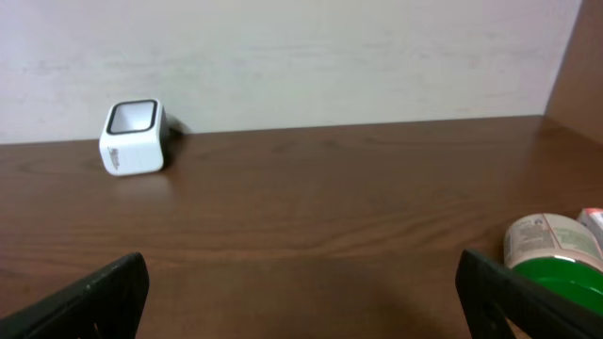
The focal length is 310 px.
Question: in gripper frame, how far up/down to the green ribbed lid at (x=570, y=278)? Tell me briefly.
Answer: Shift 3.7 in down.

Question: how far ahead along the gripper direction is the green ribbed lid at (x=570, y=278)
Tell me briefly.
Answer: Looks like 3.9 in.

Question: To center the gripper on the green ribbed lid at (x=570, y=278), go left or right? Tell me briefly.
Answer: For the green ribbed lid at (x=570, y=278), it's right.

